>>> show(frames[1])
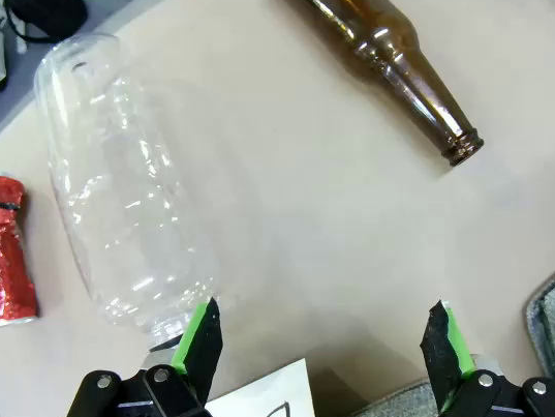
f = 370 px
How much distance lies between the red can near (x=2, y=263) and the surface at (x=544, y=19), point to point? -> 493 mm
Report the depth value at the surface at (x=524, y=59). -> 216 mm
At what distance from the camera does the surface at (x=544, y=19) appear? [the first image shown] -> 216 mm
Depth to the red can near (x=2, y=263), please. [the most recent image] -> 261 mm
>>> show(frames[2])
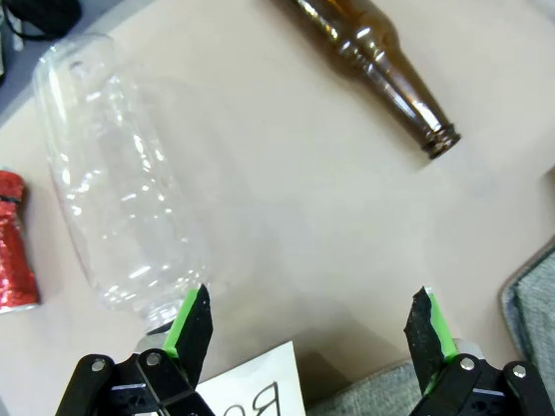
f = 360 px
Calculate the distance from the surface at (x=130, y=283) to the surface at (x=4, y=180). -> 204 mm
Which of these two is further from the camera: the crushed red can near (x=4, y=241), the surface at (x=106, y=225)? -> The crushed red can near (x=4, y=241)
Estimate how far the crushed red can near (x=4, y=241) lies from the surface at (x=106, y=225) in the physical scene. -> 154 mm
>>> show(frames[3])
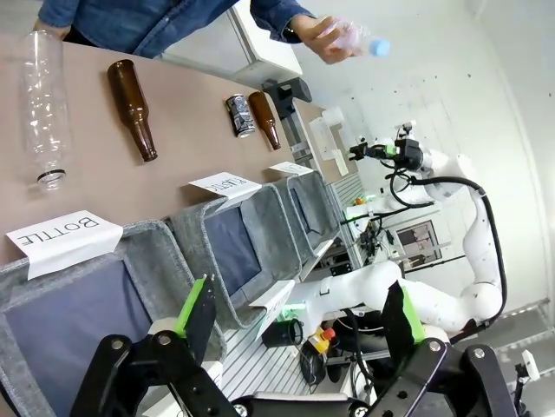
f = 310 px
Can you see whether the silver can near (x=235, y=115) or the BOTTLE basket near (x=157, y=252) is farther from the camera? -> The silver can
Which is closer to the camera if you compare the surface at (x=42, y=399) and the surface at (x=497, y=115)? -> The surface at (x=42, y=399)
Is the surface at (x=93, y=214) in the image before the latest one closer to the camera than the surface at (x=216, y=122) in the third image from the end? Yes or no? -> Yes
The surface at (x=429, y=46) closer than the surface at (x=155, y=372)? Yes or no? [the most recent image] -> No
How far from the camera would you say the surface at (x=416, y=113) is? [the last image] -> 3643 mm
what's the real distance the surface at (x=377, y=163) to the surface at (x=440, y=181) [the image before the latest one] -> 45 mm
